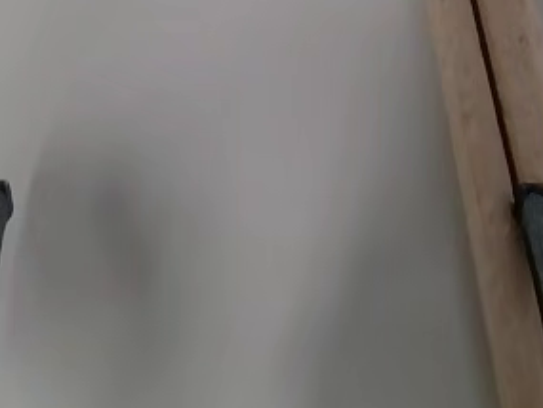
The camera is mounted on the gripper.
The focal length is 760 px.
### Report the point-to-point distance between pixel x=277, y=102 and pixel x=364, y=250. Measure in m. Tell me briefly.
About 0.026 metres.

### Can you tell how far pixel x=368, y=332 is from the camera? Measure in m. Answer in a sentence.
That's 0.113 metres.

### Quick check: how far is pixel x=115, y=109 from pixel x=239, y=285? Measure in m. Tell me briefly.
Around 0.033 metres.

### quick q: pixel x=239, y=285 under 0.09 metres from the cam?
no

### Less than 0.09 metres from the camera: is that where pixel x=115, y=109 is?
no

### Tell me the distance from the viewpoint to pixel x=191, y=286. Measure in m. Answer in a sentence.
Its depth is about 0.114 metres.

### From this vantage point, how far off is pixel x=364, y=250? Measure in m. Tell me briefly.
About 0.114 metres.

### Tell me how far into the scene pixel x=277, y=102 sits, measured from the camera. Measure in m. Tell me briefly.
Around 0.117 metres.

